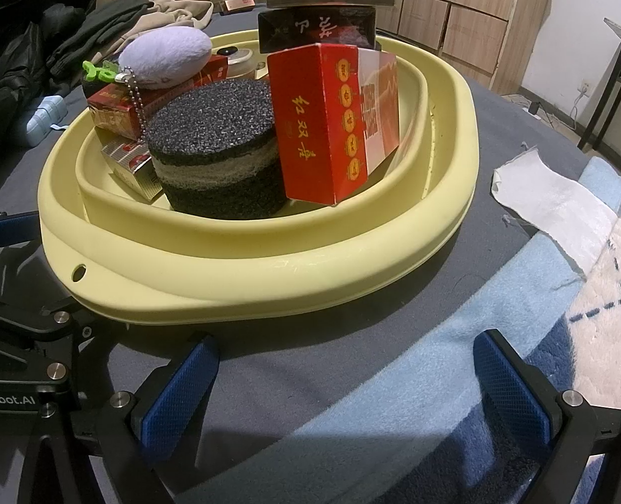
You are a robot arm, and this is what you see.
camera to the spot at pixel <504, 51> distance pls
(Unit: meters) The spot at pixel <504, 51> appears at a camera distance of 0.989 m.
camera to the spot at pixel <550, 53> distance pls
(Unit: meters) The spot at pixel <550, 53> appears at a camera distance of 1.002 m.
camera to the spot at pixel <500, 4> distance pls
(Unit: meters) The spot at pixel <500, 4> appears at a camera distance of 0.833 m.
camera to the spot at pixel <557, 188> distance pls
(Unit: meters) The spot at pixel <557, 188> appears at a camera distance of 0.130 m.
camera to the spot at pixel <573, 80> distance pls
(Unit: meters) The spot at pixel <573, 80> appears at a camera distance of 0.976 m.
